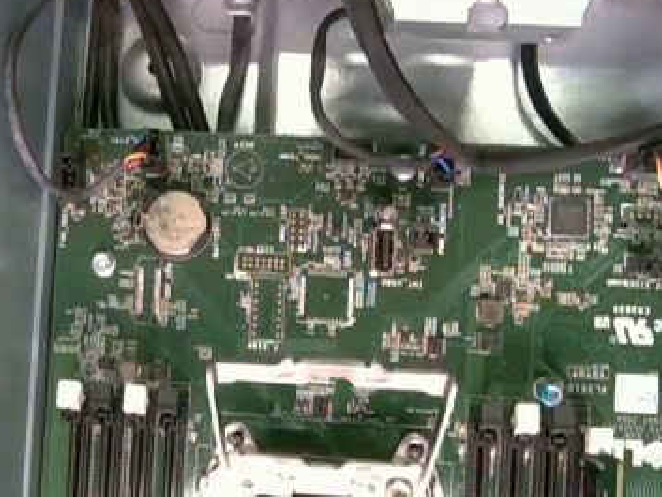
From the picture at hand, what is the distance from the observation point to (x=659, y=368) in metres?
0.235

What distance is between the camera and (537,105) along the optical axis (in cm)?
24.2

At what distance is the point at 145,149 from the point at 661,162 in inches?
5.89

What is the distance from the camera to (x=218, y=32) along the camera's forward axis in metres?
0.258

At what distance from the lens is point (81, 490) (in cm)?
22.7

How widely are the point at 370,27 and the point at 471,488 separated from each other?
0.142m

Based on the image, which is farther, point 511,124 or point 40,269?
point 511,124

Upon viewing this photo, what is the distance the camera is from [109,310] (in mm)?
235

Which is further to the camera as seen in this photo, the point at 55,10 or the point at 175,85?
the point at 175,85

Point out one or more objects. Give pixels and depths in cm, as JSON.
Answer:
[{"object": "cpu cover", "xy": [314, 479], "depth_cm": 22.5}]

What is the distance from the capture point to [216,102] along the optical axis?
0.254 meters

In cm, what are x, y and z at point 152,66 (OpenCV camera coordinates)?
(-6.1, -6.2, 24.9)

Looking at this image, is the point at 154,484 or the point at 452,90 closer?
the point at 154,484

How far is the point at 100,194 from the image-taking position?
0.237 m

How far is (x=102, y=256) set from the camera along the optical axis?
234mm

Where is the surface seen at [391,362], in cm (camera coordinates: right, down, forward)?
(1.8, 3.6, 23.4)

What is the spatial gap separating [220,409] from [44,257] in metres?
0.074

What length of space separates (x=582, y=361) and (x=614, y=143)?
0.067m
